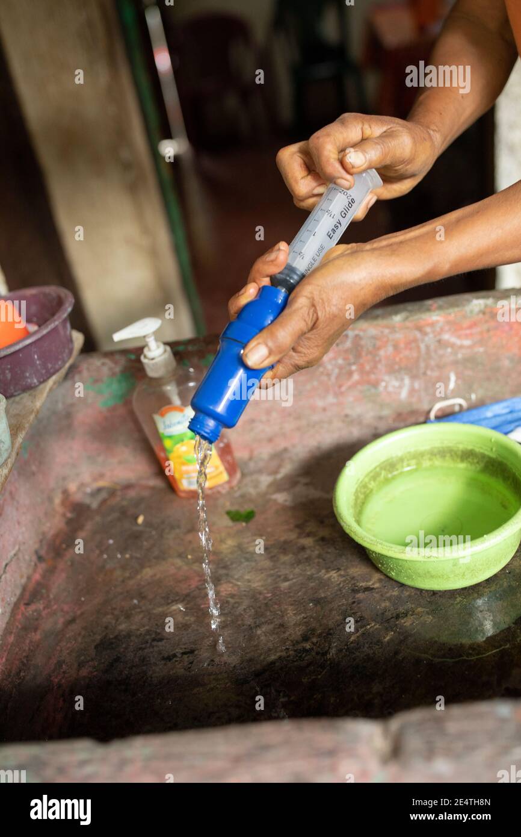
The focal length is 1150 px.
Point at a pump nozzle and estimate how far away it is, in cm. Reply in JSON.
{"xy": [153, 347], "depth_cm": 99.7}
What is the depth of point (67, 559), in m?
1.025
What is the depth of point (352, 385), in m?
1.073
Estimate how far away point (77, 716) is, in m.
0.870
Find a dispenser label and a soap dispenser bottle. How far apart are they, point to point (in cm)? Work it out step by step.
Dispenser label: pixel (184, 448), depth ≈ 102.6 cm
Soap dispenser bottle: pixel (174, 414), depth ≈ 101.4 cm
Offset in the image plane ≈ 3.2 cm
Depth offset = 102.6 - 101.4 = 1.2 cm
Total distance = √(offset in the image plane² + depth offset²) = √(3.2² + 1.2²) = 3.4 cm
